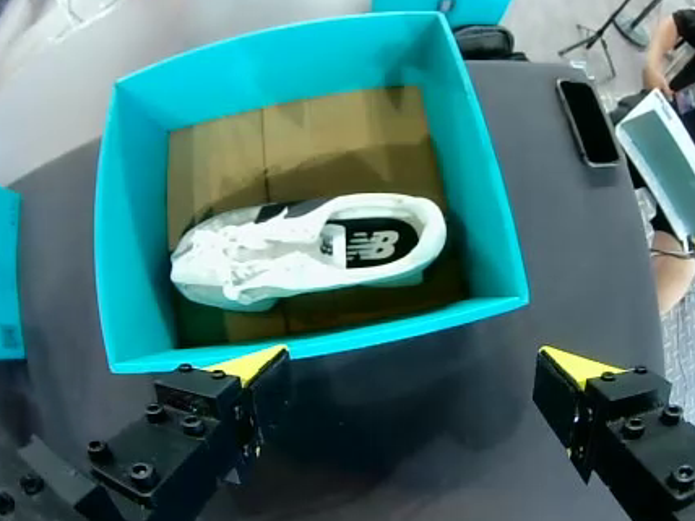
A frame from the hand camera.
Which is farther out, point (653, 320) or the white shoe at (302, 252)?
Point (653, 320) is the more distant one.
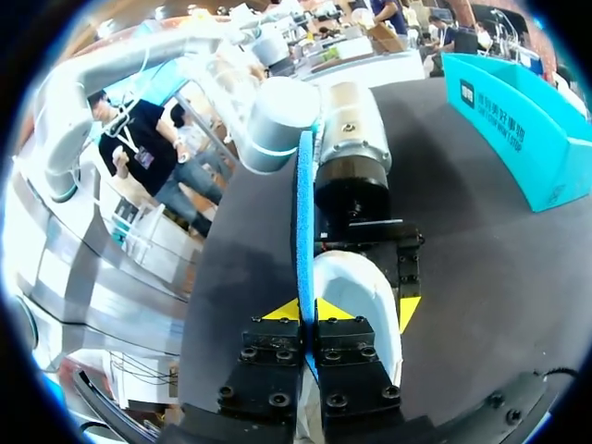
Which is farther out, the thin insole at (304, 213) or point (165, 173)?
Point (165, 173) is the more distant one.
